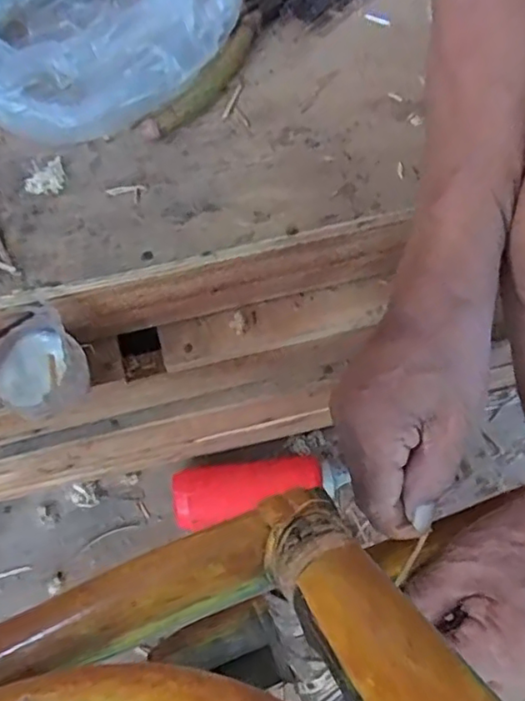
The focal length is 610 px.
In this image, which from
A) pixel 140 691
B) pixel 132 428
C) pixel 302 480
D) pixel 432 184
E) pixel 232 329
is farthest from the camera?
pixel 302 480

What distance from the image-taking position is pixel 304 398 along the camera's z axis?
48.4 cm

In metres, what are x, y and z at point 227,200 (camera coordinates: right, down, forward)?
(-0.020, -0.084, 0.361)

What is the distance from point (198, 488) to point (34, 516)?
0.547 feet

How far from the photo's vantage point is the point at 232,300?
15.47 inches

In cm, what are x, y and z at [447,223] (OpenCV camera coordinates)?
(8.5, -5.7, 28.6)

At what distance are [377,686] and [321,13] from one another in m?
0.407

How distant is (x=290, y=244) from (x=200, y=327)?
0.086 metres

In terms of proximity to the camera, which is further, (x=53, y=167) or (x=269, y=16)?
(x=269, y=16)

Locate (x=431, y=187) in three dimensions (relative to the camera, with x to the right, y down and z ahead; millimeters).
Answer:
(80, -75, 294)

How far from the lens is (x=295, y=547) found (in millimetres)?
211

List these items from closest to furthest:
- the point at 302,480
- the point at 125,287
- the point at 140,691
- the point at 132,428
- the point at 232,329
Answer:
the point at 140,691, the point at 125,287, the point at 232,329, the point at 132,428, the point at 302,480

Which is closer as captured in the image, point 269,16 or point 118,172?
point 118,172

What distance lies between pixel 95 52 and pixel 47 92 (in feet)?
0.118

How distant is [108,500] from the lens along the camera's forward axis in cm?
56.8

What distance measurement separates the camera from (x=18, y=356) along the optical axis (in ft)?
1.179

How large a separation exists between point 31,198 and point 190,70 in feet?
0.382

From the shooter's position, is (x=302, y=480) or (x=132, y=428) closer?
(x=132, y=428)

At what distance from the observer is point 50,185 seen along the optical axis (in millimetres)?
356

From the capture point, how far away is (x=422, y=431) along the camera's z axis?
270mm

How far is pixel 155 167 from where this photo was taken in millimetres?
369

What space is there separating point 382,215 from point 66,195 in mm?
180

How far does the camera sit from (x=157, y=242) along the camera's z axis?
1.145 feet
